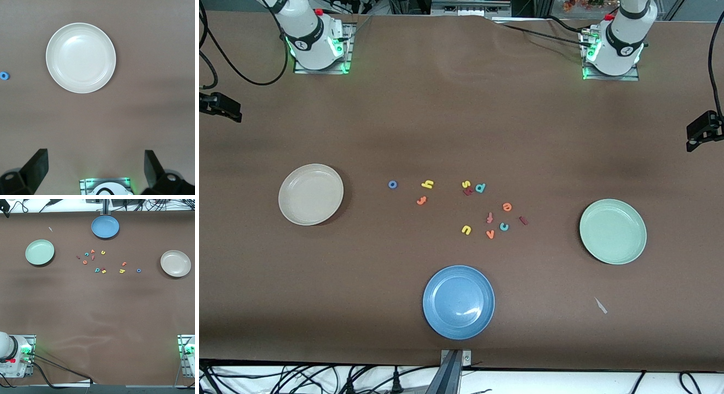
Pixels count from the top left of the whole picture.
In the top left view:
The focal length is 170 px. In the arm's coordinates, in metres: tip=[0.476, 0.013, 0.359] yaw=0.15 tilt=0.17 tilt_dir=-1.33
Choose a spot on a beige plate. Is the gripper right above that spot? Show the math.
Beige plate: at (81, 58)
Spot straight below the gripper: (102, 81)
Gap right in the image ~ -0.060 m
Gap up in the image ~ 0.069 m
Image right, in the arm's axes = (cos(yaw), sin(yaw)) = (cos(0.15), sin(0.15)) = (0.989, 0.149)
Image up, in the arm's axes = (-sin(yaw), cos(yaw)) = (-0.149, 0.989)
Move = gap right * image right + gap up * image up = -0.060 * (0.989, 0.149) + 0.069 * (-0.149, 0.989) = (-0.070, 0.059) m
New position = tip + move = (0.476, 0.013) + (-0.070, 0.059) = (0.406, 0.072) m
Length of the move = sqrt((-0.070)**2 + 0.059**2) = 0.092 m
Lined up (within 0.02 m)? 0.092 >= 0.02, so no
